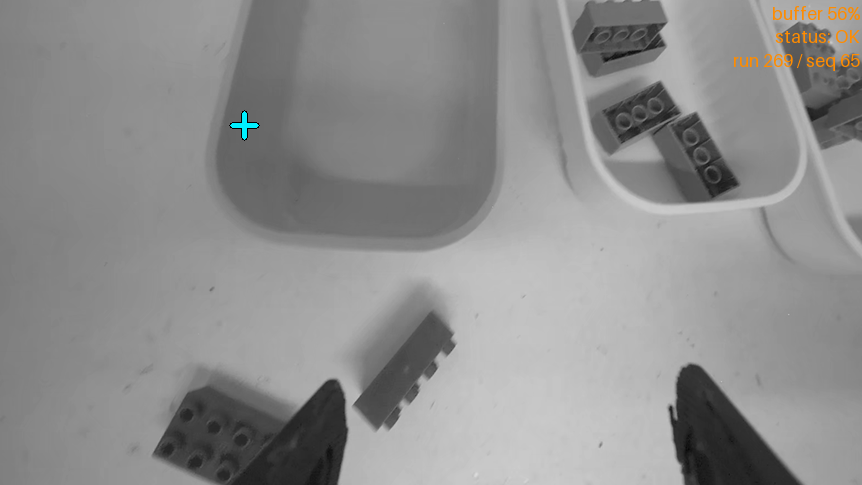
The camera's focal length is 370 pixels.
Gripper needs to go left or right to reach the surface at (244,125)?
left

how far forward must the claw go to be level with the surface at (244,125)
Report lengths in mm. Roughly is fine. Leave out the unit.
159

